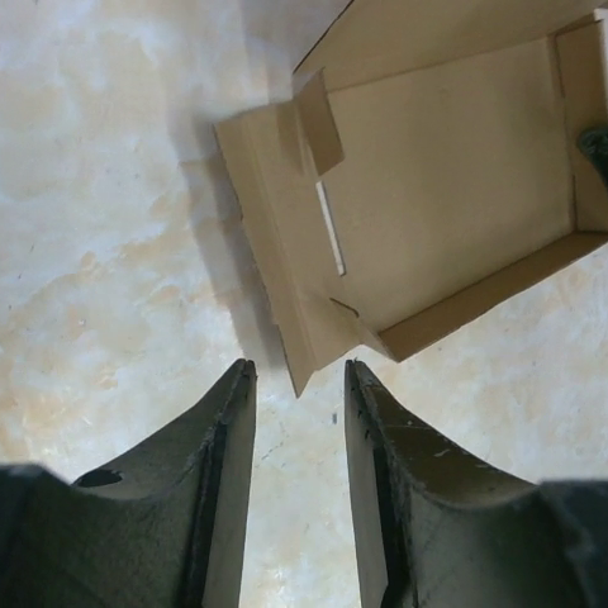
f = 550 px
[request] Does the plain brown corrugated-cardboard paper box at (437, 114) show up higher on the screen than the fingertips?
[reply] Yes
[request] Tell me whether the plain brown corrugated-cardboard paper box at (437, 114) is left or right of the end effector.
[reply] Right
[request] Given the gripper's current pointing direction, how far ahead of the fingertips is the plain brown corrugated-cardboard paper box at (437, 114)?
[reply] 196mm
